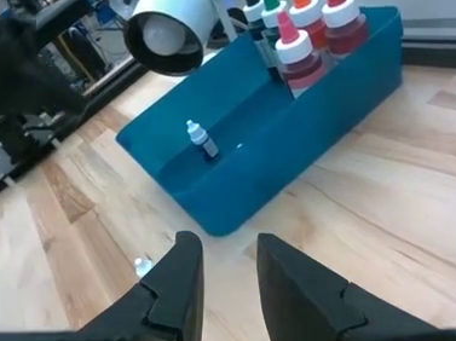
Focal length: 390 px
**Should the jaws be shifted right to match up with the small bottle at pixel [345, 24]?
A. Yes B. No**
A

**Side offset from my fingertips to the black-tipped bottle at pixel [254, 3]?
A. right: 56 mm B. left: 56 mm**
A

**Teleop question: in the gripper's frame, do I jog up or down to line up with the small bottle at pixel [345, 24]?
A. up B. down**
A

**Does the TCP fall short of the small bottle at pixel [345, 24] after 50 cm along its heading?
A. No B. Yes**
A

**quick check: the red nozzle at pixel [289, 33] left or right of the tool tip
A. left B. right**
B

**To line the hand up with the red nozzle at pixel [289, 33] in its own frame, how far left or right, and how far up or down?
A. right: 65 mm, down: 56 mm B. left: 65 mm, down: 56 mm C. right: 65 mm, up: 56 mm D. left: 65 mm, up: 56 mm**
C

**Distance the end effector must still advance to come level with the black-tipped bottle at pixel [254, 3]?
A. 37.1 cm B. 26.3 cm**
A

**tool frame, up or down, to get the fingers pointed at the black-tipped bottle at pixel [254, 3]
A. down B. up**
B

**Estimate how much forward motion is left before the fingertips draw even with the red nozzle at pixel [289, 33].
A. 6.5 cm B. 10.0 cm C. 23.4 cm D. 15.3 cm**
C

